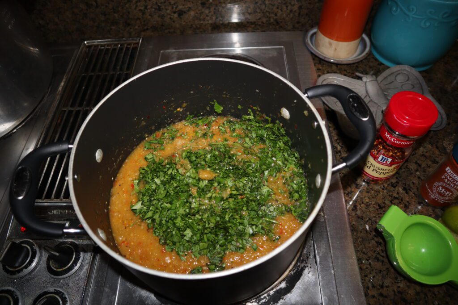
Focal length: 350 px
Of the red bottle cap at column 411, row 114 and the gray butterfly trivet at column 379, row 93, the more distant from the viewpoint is the gray butterfly trivet.
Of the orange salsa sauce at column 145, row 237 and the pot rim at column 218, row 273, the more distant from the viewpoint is the orange salsa sauce.
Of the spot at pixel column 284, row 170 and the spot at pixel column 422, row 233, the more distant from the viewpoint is the spot at pixel column 284, row 170.
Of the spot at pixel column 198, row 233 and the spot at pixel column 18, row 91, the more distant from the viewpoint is the spot at pixel column 18, row 91.
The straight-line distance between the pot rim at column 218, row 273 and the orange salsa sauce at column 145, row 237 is 17.8 cm.
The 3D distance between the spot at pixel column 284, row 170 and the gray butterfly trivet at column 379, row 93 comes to 18.0 cm.
